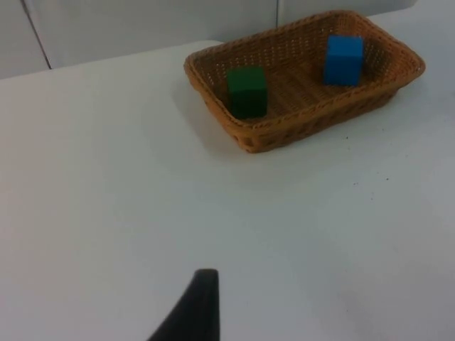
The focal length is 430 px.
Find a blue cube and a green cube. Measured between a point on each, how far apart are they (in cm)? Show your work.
Blue cube: at (345, 50), depth ≈ 61.5 cm
Green cube: at (247, 84), depth ≈ 57.0 cm
Difference across the image ≈ 15.0 cm
Depth difference = 61.5 - 57.0 = 4.5 cm
Distance = √(difference across the image² + depth difference²) = √(15.0² + 4.5²) = 15.7 cm
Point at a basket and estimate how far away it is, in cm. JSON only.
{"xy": [294, 50], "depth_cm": 67.9}
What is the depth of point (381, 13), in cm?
83.5
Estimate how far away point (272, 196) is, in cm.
52.4
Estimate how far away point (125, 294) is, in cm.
44.5
